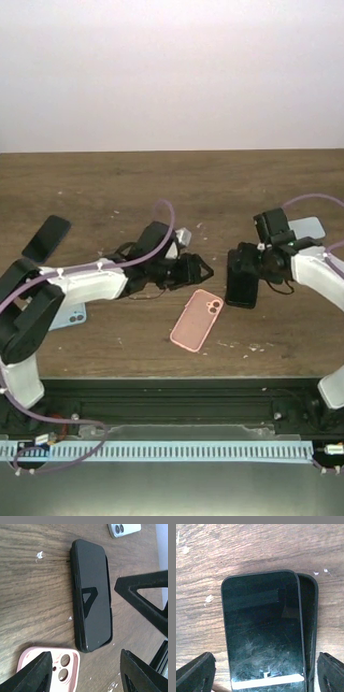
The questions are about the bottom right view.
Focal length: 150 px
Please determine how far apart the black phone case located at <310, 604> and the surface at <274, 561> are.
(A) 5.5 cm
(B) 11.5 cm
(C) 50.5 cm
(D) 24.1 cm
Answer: A
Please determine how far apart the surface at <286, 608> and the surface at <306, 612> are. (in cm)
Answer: 2.0 cm
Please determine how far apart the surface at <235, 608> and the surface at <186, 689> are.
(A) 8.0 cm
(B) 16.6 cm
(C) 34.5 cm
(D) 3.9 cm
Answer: A
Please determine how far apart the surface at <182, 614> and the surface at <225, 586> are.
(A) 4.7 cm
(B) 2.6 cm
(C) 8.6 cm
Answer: C
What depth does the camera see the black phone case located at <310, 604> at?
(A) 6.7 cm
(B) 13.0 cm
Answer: B
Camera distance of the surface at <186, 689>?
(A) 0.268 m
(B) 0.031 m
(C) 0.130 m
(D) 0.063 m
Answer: D
